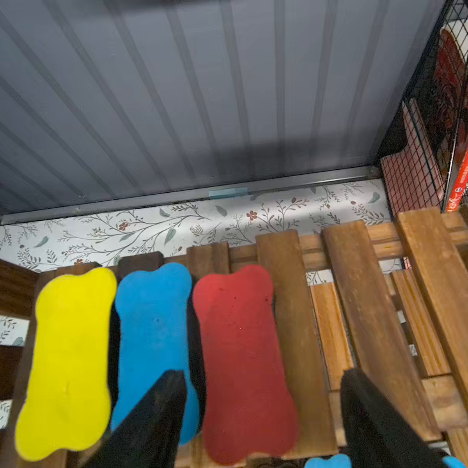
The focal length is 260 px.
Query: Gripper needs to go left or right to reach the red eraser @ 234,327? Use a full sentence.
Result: Measured against the claw, the red eraser @ 234,327 lies left.
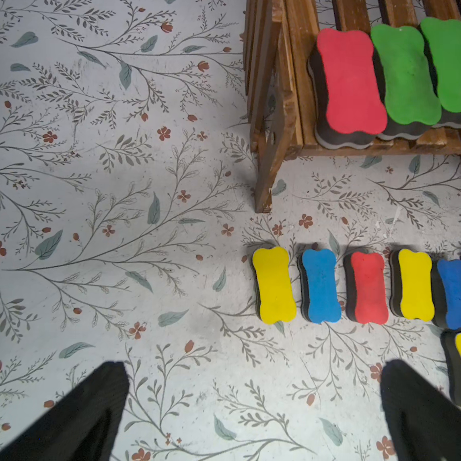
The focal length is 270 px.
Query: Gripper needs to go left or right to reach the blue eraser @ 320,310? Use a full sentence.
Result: Measured against the claw, the blue eraser @ 320,310 lies right.
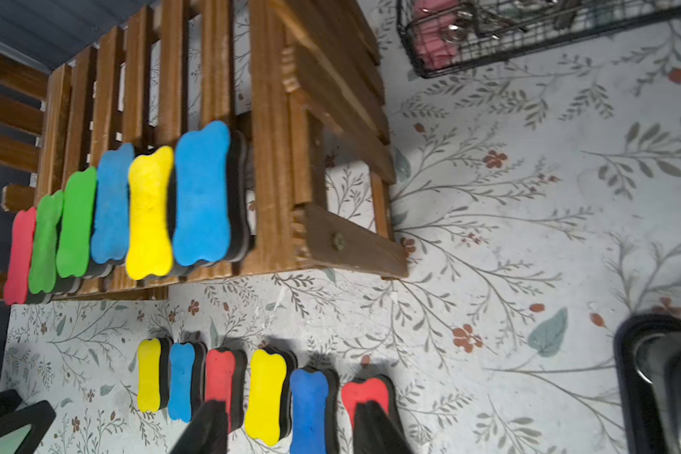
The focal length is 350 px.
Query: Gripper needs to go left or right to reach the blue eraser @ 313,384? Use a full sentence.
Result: Measured against the claw, the blue eraser @ 313,384 lies right.
